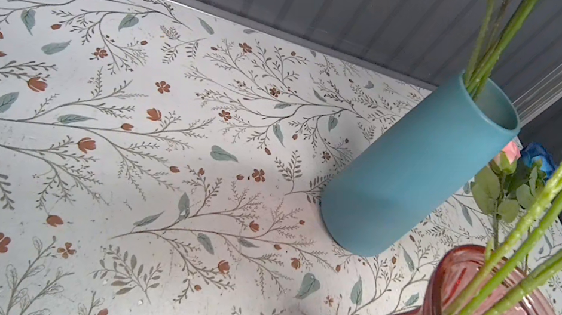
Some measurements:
Q1. What is the length of the blue vase located at <427, 156> at its widest or tallest, whichever is longer? Tell me briefly.
A1. Around 22.1 centimetres, longest side.

Q2. Estimate the camera's range to the blue vase located at <427, 156>. Tell me briefly.
A2. That's 35.7 centimetres.

Q3. From this photo, how wide is the blue vase located at <427, 156>? Tell me briefly.
A3. I'd put it at 8.2 centimetres.

